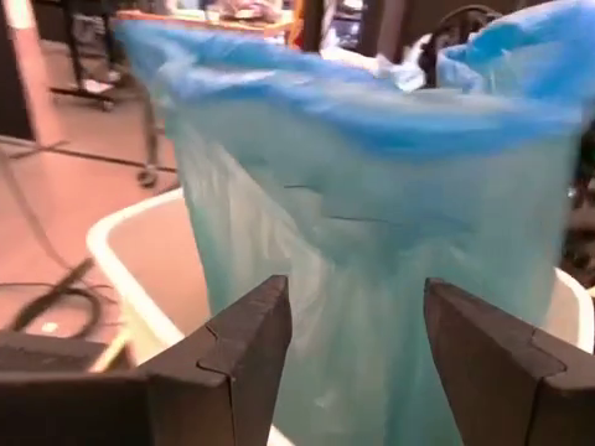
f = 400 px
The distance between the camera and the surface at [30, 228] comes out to two hundred seventeen centimetres.
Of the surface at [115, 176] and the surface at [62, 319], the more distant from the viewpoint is the surface at [115, 176].
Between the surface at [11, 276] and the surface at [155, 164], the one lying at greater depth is the surface at [155, 164].
